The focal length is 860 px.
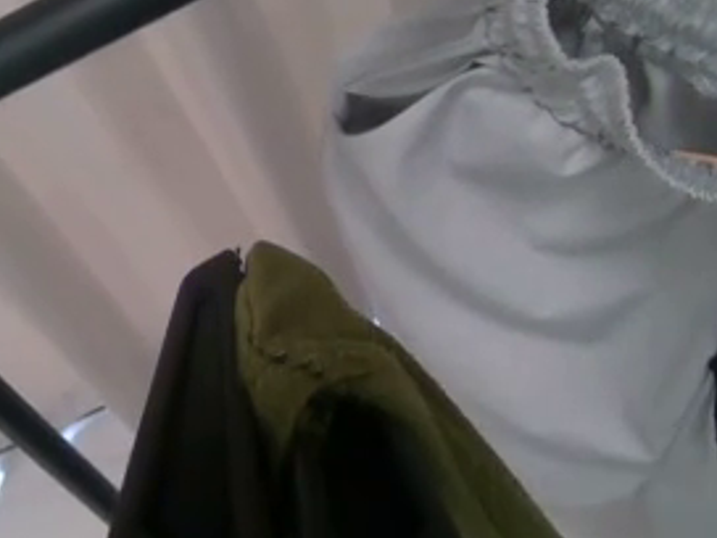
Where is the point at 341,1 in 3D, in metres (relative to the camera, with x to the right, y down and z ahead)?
(-0.027, -0.335, 1.108)

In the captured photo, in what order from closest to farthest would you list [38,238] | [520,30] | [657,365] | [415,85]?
[520,30] → [415,85] → [657,365] → [38,238]

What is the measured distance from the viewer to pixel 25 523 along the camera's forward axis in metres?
1.50

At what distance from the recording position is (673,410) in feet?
1.87

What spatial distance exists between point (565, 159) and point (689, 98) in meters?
0.06

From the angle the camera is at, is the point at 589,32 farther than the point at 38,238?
No

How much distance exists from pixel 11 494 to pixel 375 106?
1.36 metres

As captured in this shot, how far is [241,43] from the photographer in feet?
3.59

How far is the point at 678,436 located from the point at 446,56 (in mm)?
302

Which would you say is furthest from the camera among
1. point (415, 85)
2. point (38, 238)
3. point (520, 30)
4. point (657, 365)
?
point (38, 238)

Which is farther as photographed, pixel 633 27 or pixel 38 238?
pixel 38 238

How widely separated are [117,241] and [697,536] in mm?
868

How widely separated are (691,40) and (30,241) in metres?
1.00

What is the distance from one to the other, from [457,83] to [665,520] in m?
0.42

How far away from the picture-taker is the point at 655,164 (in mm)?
405

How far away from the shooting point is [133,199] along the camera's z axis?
1217mm

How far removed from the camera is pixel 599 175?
467 mm

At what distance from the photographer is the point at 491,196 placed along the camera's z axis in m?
0.52

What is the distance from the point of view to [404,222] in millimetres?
534

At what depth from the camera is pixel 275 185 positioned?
127.0 cm

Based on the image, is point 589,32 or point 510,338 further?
point 510,338

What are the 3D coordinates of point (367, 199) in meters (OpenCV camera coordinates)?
(0.003, -0.042, 0.537)

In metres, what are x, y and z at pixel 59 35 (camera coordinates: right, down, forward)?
(-0.093, -0.073, 0.257)
